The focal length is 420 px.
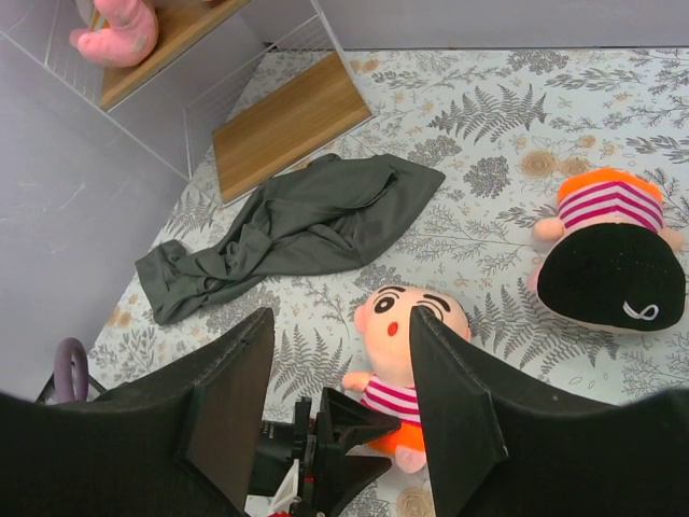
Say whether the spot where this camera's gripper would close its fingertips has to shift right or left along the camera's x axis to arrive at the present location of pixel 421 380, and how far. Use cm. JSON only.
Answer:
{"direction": "right", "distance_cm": 2.4}

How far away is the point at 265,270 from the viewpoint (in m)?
0.612

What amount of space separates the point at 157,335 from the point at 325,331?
0.309m

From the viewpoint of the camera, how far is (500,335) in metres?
0.452

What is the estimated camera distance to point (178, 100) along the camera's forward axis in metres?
0.785

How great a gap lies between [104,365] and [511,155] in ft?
2.328

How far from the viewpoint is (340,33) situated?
759mm

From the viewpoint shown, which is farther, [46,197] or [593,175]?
[46,197]

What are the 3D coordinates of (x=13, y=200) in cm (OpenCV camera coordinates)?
(-49.5, -9.3, 62.5)

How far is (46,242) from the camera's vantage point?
67.5 cm

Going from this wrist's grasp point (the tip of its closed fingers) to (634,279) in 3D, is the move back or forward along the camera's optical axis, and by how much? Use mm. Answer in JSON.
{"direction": "forward", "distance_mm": 183}

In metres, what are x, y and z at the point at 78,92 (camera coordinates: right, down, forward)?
(-0.402, -0.258, 0.630)

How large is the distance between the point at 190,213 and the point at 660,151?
27.57 inches

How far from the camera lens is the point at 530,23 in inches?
22.46

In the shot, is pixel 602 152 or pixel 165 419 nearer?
pixel 165 419

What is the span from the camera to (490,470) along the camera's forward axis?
0.217ft

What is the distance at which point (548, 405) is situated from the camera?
0.066 m

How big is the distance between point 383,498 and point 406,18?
2.209ft

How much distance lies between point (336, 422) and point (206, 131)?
686 millimetres

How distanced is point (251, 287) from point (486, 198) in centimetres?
35.1

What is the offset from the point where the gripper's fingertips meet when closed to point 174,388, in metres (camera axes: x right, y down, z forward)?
(-0.031, 0.004, -0.070)

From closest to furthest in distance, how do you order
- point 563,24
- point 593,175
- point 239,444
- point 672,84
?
point 239,444
point 593,175
point 672,84
point 563,24

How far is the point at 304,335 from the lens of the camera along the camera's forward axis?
559mm

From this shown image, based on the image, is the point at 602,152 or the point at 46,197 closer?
the point at 602,152

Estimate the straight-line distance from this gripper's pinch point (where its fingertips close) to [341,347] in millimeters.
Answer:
389

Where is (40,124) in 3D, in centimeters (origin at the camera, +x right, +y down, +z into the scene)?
(-45.5, -20.7, 62.5)

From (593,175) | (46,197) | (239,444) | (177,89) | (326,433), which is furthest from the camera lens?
(177,89)
